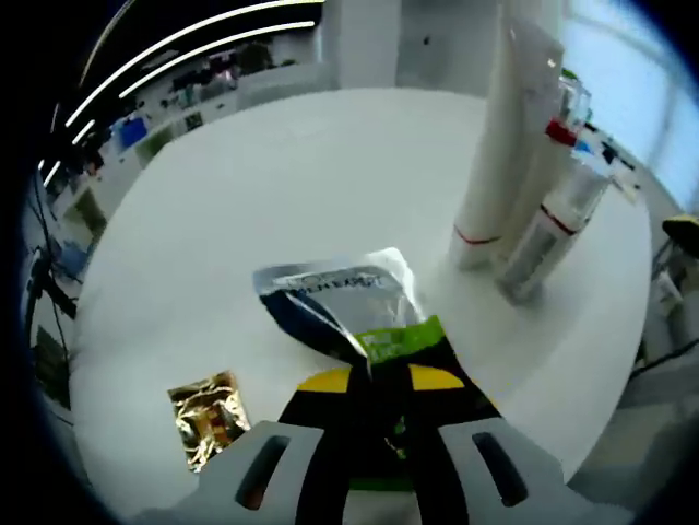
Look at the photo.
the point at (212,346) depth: 13.3 centimetres
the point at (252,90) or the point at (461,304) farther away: the point at (252,90)
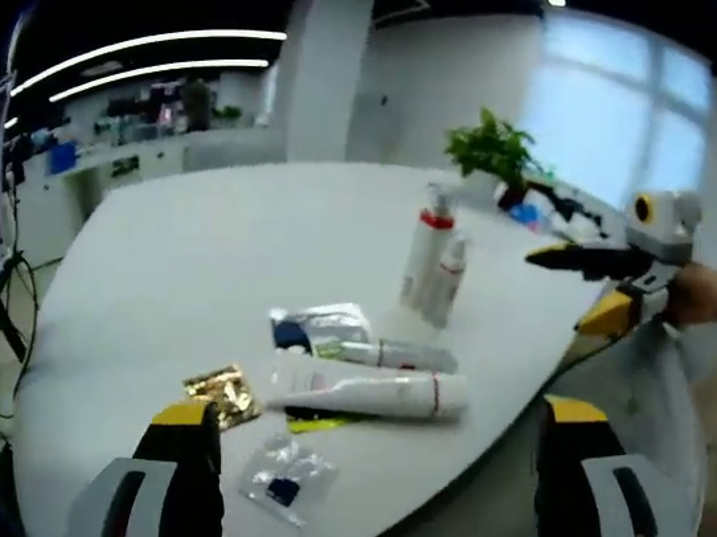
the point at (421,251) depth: 34.3 centimetres
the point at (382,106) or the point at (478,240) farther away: the point at (382,106)
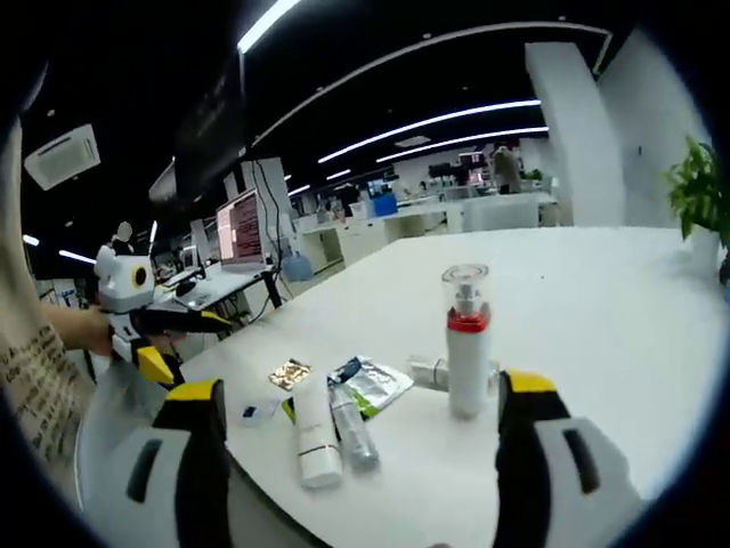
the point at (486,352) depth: 18.7 centimetres
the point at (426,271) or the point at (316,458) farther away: the point at (426,271)
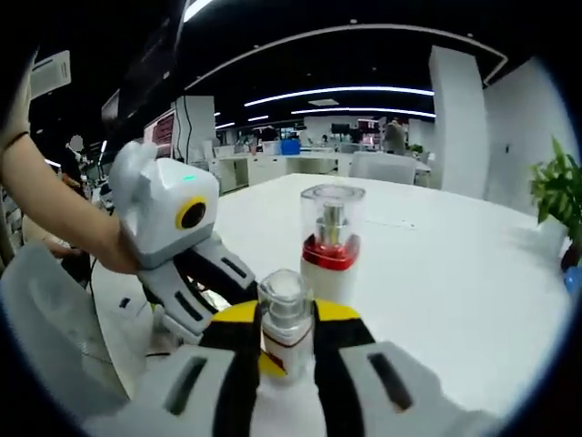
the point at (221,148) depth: 356.4 centimetres
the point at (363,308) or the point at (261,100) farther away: the point at (261,100)
